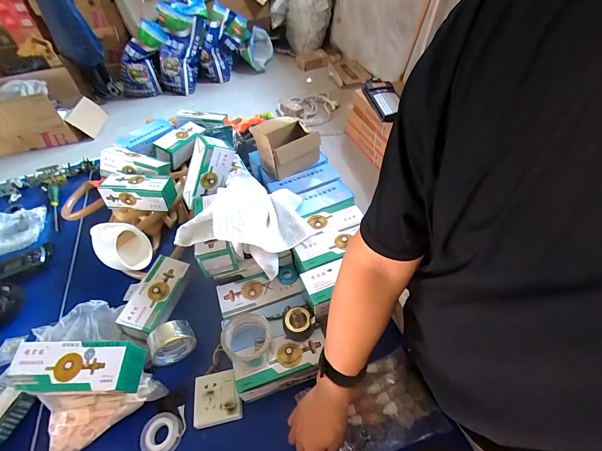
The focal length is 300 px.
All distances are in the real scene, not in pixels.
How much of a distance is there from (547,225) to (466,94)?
4.57 inches

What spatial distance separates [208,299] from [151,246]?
243 millimetres

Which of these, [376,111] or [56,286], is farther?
[376,111]

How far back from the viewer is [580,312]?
204 mm

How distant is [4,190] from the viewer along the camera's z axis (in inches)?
41.89

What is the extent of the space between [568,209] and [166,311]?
27.18 inches

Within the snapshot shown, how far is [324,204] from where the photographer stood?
73.8 centimetres

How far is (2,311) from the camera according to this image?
2.402 ft

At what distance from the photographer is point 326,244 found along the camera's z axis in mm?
641

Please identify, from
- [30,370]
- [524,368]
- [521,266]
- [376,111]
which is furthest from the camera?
[376,111]

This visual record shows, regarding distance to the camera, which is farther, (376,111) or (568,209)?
(376,111)

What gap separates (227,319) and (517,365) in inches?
19.65

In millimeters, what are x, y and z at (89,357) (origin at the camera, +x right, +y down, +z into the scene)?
(-353, 220, 495)

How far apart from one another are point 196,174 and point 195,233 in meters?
0.21

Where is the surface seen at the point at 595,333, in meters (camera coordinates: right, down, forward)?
(0.197, 0.072, 0.199)

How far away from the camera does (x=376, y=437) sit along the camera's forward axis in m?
0.52

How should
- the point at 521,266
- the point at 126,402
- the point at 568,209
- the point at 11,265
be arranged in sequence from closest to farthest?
1. the point at 568,209
2. the point at 521,266
3. the point at 126,402
4. the point at 11,265

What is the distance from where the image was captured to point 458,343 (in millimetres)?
334

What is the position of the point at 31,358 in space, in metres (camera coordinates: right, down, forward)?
(-0.448, 0.221, 0.494)

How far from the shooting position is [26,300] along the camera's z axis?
0.77 metres

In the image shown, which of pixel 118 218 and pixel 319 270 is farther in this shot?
pixel 118 218

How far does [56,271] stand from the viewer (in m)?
0.86

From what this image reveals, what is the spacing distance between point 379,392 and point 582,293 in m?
0.45
